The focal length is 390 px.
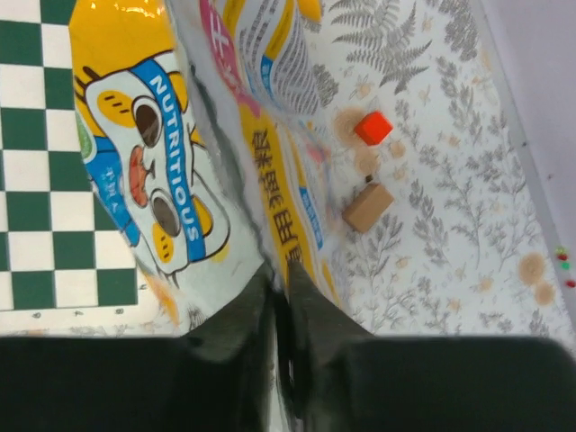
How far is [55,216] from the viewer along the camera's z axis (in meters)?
0.359

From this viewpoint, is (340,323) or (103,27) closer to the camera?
(340,323)

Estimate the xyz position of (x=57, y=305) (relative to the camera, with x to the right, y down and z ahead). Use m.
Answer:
(-0.221, 0.086, 0.366)

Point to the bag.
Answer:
(169, 162)

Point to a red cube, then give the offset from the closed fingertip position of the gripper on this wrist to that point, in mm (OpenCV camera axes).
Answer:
(373, 128), offset (88, -108, 244)

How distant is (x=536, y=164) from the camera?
471 mm

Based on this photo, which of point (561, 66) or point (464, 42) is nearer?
point (561, 66)

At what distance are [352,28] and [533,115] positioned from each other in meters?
0.238

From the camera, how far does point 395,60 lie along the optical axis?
0.417 meters

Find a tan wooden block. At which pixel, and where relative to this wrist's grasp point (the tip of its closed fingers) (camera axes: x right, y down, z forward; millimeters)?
[367,207], offset (84, -29, 251)

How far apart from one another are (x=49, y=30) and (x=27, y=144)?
10.4 centimetres

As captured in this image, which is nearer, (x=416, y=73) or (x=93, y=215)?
(x=93, y=215)

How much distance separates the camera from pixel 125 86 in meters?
0.189

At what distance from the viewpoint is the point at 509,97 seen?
0.452m

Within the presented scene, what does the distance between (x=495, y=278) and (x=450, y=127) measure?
7.54 inches

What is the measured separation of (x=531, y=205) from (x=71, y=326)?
0.530 meters

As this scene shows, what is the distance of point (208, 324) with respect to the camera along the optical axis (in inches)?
3.39

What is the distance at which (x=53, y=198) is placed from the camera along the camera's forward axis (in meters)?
0.357

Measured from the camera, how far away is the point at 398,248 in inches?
17.28

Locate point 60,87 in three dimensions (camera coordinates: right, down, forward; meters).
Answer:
(-0.206, -0.116, 0.349)
